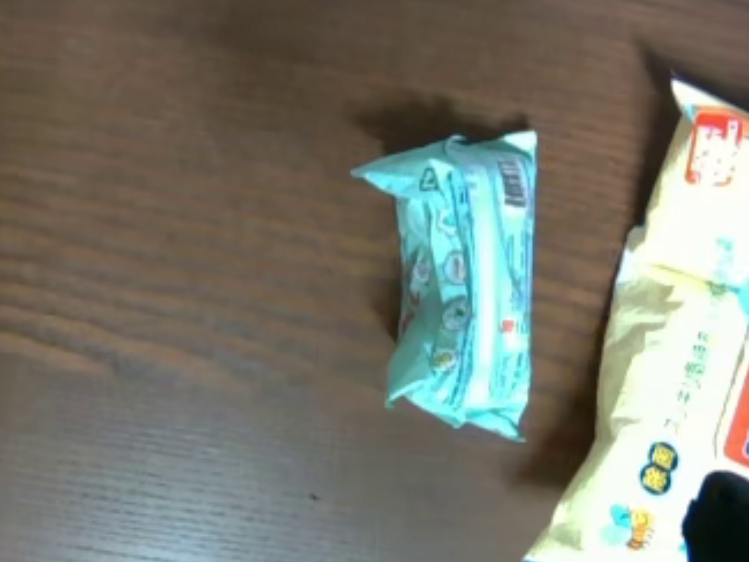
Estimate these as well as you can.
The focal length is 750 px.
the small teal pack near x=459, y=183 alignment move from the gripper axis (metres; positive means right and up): 0.053, -0.028
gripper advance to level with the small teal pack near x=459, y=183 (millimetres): 193
